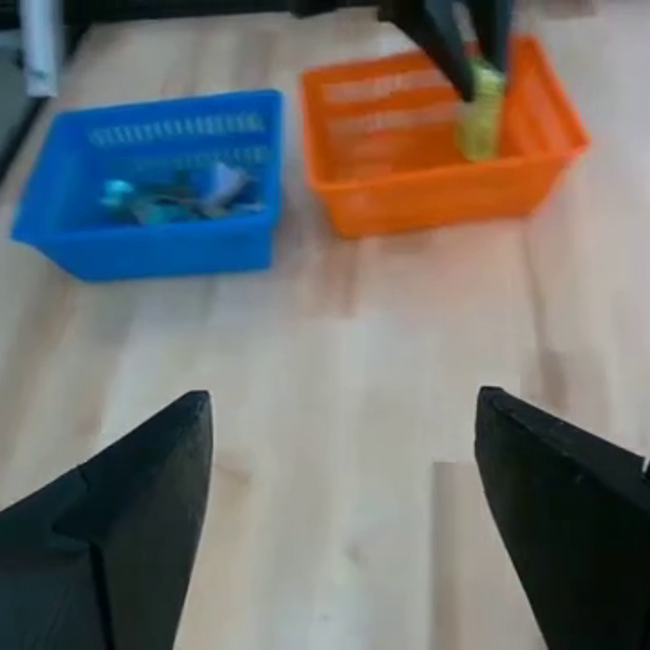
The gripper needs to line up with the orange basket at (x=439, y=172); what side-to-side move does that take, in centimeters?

6.4 cm right

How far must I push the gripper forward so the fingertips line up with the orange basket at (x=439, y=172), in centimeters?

22.7 cm

